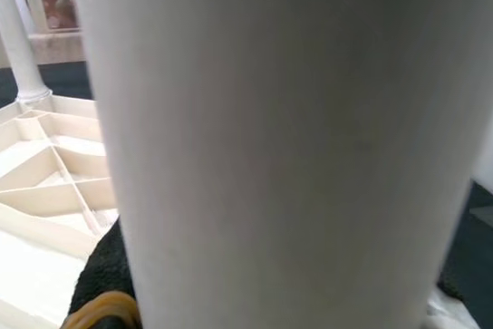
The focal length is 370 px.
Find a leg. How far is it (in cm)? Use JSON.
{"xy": [281, 123], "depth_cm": 4.7}
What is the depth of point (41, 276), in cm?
21.5
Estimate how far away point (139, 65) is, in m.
0.05
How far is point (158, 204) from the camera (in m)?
0.06
